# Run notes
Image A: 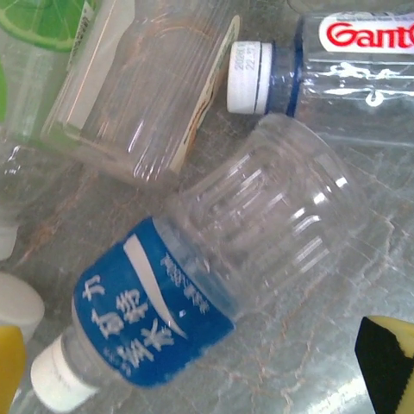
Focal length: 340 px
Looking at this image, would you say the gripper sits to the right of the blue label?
yep
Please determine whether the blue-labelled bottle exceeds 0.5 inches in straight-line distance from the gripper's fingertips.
yep
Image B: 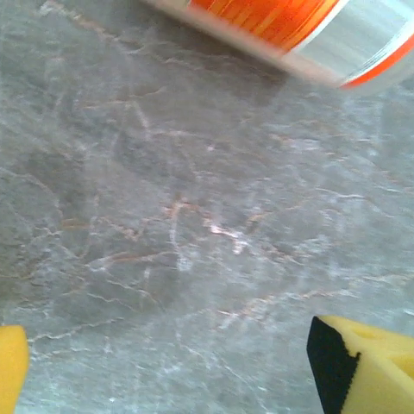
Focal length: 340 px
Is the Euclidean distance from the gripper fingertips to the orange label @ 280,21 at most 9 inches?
yep
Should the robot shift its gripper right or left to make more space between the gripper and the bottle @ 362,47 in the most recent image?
left
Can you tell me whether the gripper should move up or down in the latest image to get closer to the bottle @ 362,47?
up
